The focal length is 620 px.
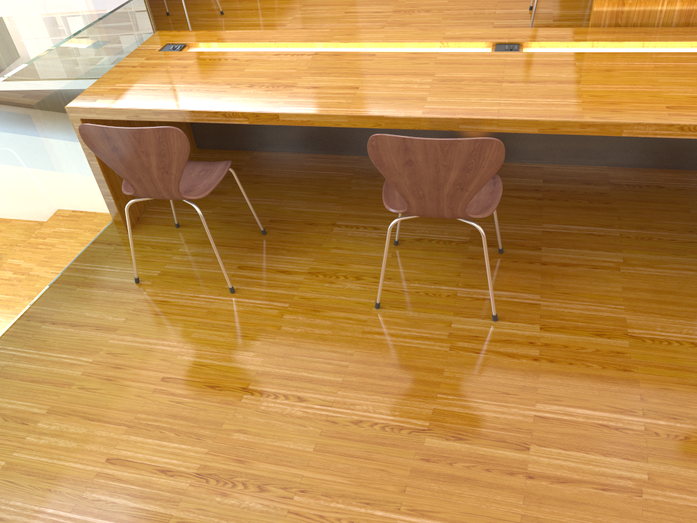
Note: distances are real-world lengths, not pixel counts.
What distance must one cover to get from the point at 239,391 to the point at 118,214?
1099mm

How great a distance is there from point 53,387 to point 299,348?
0.83 meters

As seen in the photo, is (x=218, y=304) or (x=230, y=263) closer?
(x=218, y=304)

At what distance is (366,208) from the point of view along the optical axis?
8.77 ft

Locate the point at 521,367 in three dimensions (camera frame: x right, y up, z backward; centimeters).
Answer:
(55, -33, -194)

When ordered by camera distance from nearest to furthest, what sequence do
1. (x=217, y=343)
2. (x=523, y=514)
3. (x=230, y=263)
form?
(x=523, y=514)
(x=217, y=343)
(x=230, y=263)

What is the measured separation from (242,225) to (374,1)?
1745mm

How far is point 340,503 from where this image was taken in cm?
166

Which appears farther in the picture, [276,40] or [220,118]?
[276,40]

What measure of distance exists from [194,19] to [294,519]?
3017mm

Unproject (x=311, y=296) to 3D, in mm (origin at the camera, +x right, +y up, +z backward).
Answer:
(-137, -129, -2285)

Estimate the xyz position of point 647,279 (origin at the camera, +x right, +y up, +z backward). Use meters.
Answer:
(1.06, -0.06, -2.19)

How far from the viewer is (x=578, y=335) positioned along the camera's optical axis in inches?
79.6

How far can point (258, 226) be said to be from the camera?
265 centimetres

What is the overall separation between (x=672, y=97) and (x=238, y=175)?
6.13ft

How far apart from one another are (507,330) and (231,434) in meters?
0.95

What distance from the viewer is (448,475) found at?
1.69m

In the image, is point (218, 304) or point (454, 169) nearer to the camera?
point (454, 169)

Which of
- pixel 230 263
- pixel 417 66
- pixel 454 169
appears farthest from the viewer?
pixel 230 263

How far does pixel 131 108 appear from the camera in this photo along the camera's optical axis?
88.7 inches

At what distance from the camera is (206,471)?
1768 mm

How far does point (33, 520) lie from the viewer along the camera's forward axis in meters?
1.70

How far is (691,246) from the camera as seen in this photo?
229cm
